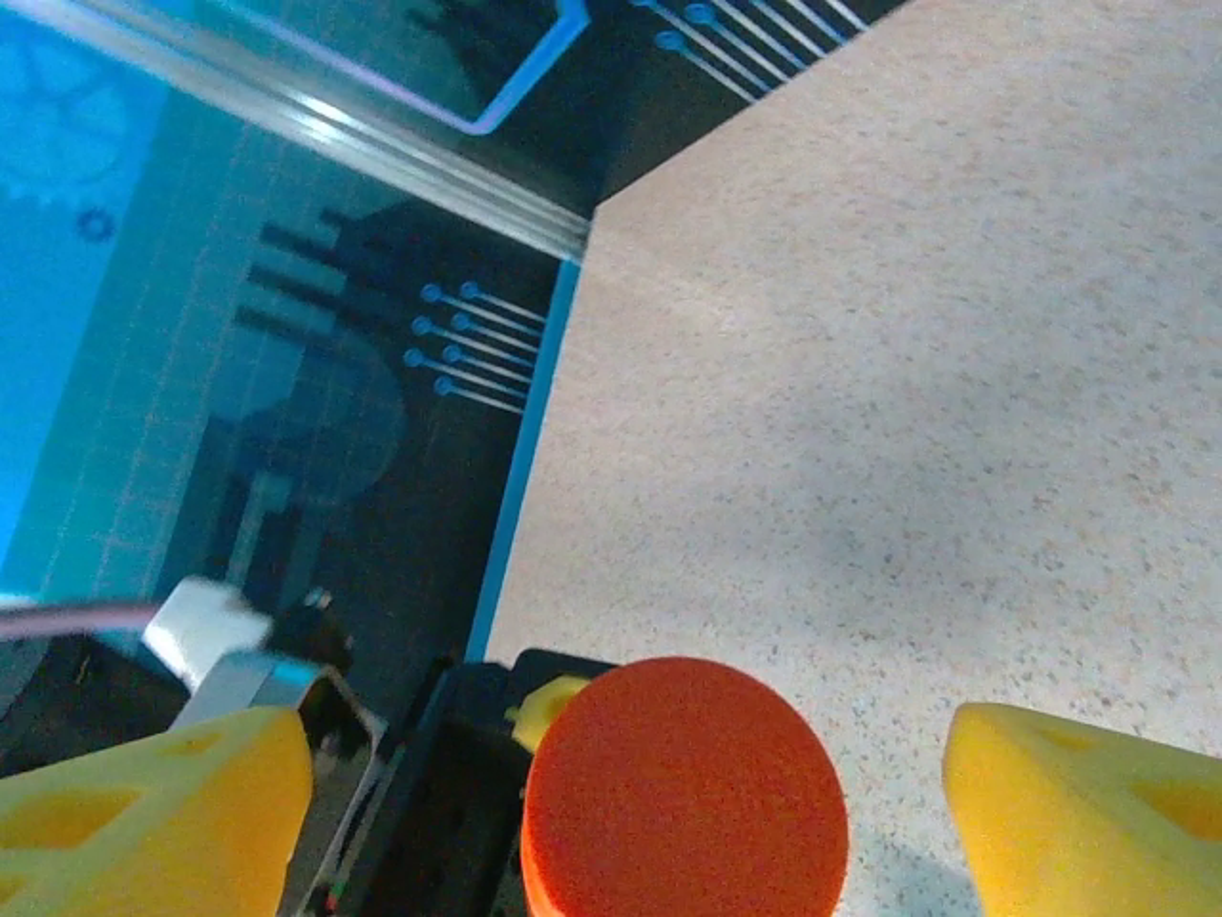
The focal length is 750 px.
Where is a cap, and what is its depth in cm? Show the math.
Location: (684, 788)
Edge pixels: (526, 786), (841, 786)
Span in the image = 841 - 526 = 315 px
Actual span ~ 4.7 cm
Distance from the camera = focal length * actual span / span in the image = 750 * 4.7 / 315 = 11.2 cm
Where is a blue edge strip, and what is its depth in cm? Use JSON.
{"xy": [516, 478], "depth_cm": 81.3}
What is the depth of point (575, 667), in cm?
20.7
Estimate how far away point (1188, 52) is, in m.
0.30
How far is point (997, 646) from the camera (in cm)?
30.4
